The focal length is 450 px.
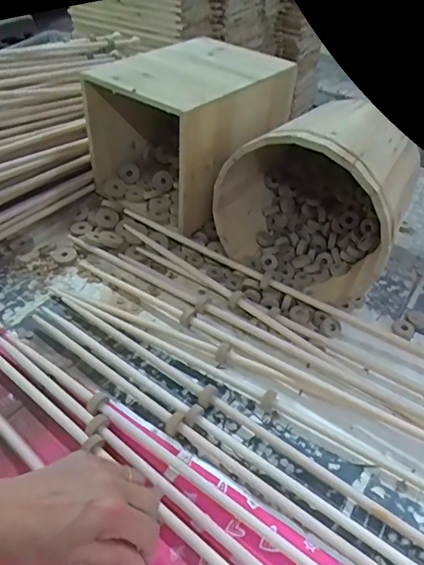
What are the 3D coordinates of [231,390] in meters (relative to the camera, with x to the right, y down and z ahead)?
(0.022, 0.126, 0.522)

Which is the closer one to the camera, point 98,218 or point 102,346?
point 102,346

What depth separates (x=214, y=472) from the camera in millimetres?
451

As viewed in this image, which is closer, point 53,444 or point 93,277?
point 53,444

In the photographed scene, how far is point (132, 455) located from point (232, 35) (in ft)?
3.866

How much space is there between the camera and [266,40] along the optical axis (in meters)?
1.471

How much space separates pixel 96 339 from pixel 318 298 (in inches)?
11.69

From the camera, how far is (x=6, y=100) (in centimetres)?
69.8

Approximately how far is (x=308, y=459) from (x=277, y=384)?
93 mm

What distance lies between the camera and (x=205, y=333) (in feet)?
1.891

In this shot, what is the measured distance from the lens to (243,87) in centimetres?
61.4

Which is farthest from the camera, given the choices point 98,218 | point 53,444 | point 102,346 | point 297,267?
point 98,218

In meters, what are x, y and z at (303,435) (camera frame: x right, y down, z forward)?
(0.099, 0.165, 0.484)

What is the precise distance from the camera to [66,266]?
658 millimetres

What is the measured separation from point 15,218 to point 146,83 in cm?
28.1

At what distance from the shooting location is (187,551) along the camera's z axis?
1.325 feet

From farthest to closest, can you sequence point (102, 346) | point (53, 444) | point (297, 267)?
1. point (297, 267)
2. point (102, 346)
3. point (53, 444)

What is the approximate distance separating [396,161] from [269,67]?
26.5 cm

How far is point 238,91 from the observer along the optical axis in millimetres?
610

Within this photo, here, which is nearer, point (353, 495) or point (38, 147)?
point (353, 495)

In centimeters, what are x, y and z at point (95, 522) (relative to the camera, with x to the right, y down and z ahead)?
(-8.6, 17.8, 33.3)

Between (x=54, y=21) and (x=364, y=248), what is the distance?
6.946 ft

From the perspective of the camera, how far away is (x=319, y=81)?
2.231m
